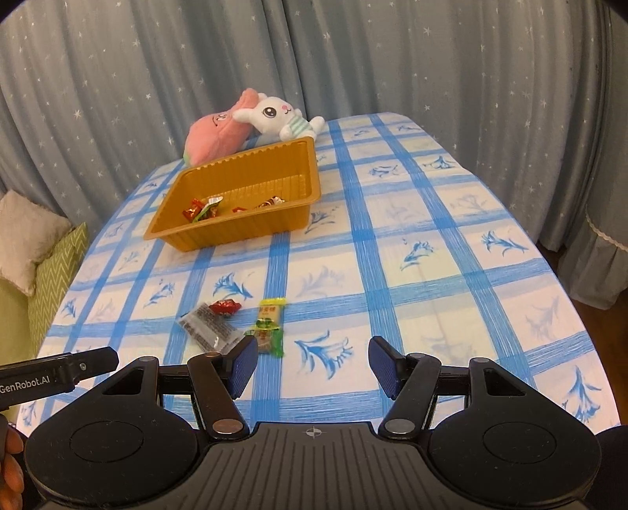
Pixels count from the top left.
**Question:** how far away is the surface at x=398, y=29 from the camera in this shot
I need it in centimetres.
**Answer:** Looks like 60.5 cm.

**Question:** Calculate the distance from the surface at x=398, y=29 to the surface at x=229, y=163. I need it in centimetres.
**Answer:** My estimate is 64.7 cm.

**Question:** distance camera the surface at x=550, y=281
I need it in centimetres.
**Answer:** 25.9 cm or so.

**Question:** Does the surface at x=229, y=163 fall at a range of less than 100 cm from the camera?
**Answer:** Yes

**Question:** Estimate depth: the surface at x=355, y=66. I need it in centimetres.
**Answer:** The camera is 69.9 cm from the surface at x=355, y=66.

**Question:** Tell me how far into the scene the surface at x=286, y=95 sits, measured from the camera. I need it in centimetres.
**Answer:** It's 73.6 cm away.

